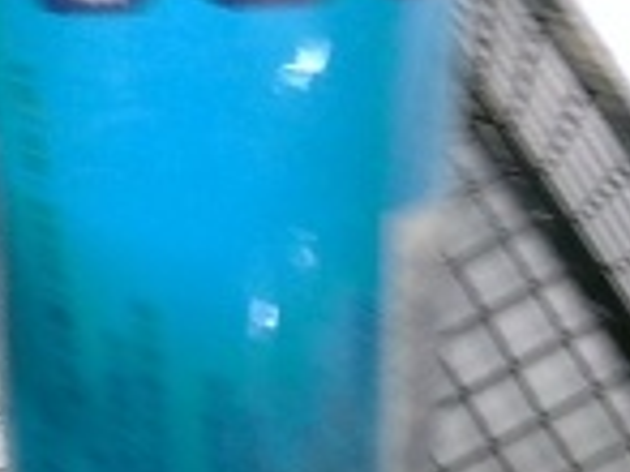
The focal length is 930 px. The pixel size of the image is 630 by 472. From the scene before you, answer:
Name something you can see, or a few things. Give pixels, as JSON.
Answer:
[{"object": "blue tube", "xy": [229, 255]}]

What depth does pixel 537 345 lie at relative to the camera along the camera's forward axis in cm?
20.8

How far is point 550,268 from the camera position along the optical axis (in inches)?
8.28

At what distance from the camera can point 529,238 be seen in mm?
211

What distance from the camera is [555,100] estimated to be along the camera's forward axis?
8.27 inches

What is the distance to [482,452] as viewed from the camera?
0.206m

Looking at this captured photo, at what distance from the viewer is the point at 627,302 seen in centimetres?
20.6

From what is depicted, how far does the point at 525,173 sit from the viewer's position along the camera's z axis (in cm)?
21.3
